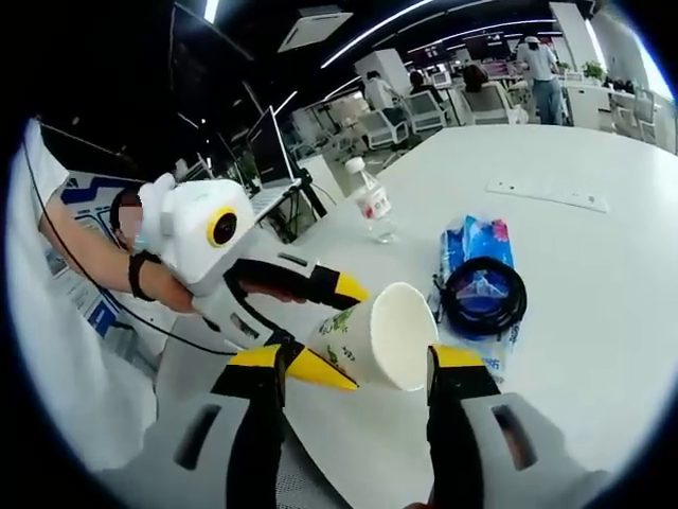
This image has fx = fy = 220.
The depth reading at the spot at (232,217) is 13 centimetres.
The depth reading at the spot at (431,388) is 8 centimetres.
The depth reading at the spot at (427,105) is 231 centimetres.
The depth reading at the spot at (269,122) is 54 centimetres.
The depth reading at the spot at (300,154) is 510 centimetres.
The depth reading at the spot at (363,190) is 39 centimetres.
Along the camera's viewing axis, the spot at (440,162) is 64 centimetres out.
